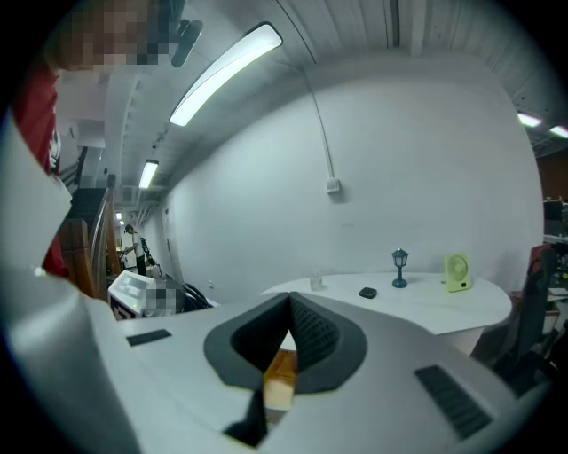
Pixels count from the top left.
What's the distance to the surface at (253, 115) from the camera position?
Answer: 46.8 inches.
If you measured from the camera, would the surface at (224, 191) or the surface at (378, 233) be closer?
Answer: The surface at (378, 233).
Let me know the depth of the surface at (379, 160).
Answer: 27.7 inches.
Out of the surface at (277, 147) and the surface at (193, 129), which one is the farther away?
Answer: The surface at (193, 129).
